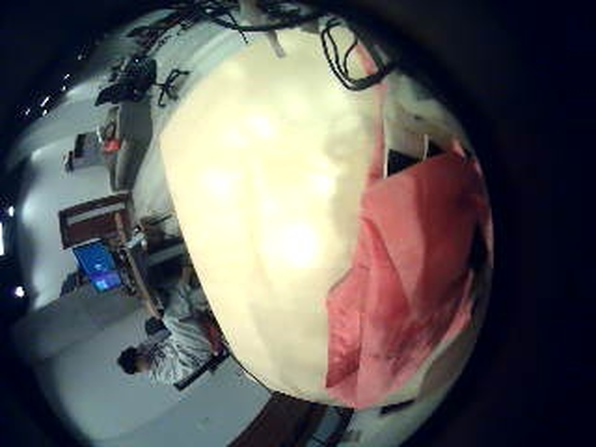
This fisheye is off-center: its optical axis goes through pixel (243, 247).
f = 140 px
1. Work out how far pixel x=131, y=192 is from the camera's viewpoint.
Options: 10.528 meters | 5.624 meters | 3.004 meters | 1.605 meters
3.004 meters
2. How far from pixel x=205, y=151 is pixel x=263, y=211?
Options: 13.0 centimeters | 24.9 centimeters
13.0 centimeters
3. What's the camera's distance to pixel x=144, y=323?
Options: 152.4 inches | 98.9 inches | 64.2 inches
64.2 inches
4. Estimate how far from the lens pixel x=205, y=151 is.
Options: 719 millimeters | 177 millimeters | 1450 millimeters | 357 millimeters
177 millimeters
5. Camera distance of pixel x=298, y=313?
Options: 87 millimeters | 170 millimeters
170 millimeters
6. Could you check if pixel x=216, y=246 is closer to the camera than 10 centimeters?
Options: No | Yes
No
